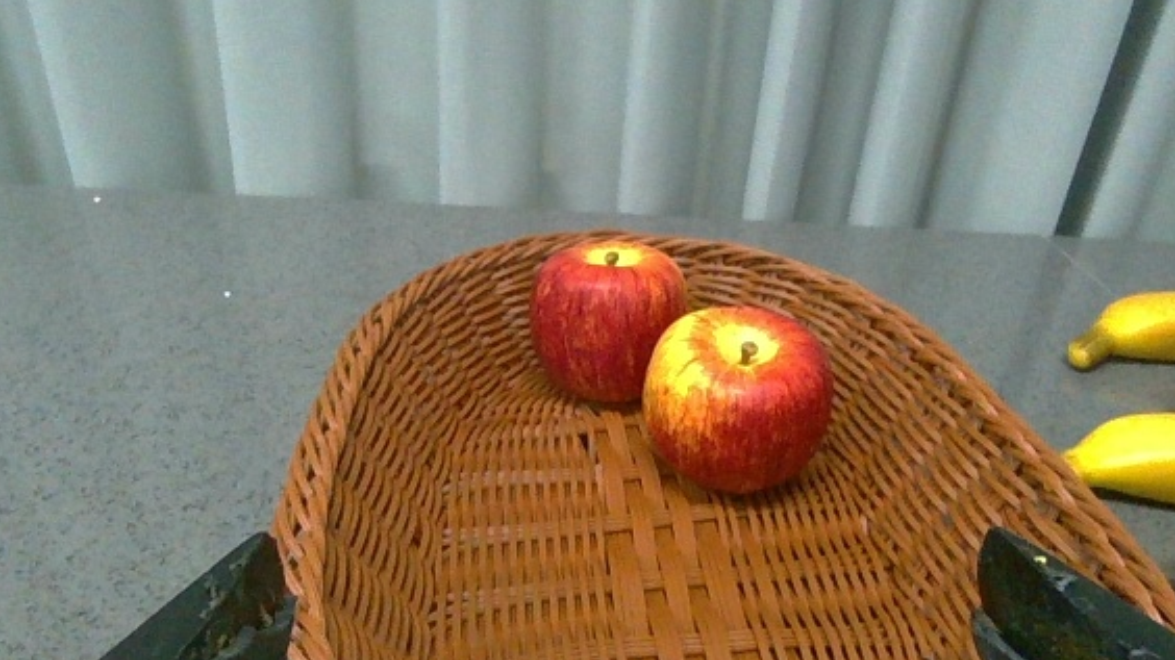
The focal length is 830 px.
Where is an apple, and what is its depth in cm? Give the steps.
Position in the image: (738, 388)
Opposite edges: (644, 399), (832, 399)
Size in pixels = 832 - 644 = 188 px
Actual size ≈ 6.7 cm
Depth = focal length × actual size / size in pixels = 830 × 6.7 / 188 = 29.6 cm
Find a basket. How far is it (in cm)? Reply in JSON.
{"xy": [563, 648], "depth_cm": 26.1}
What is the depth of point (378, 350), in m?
0.324
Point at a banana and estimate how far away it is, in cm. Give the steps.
Position in the image: (1163, 323)
Opposite edges: (1135, 295), (1139, 359)
Size in pixels = √((1139 - 1135)² + (359 - 295)²) = 64 px
Actual size ≈ 3.7 cm
Depth = focal length × actual size / size in pixels = 830 × 3.7 / 64 = 48.0 cm
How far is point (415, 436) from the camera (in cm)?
32.9
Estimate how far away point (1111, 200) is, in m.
0.631
